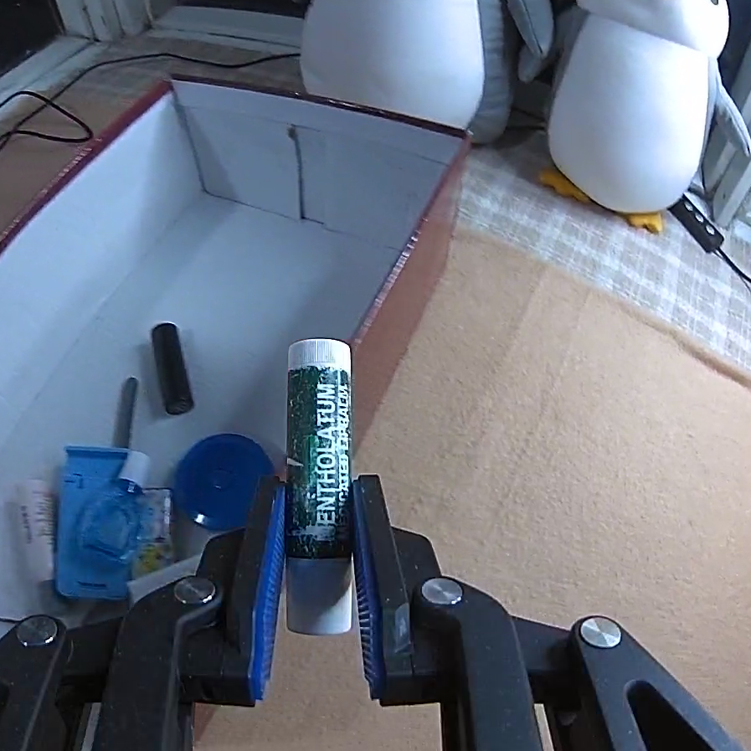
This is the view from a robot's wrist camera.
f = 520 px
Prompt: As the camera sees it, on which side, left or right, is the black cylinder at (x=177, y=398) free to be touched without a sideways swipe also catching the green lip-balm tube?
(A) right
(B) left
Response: (B) left

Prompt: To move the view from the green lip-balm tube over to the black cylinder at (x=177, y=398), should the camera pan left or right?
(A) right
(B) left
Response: (B) left

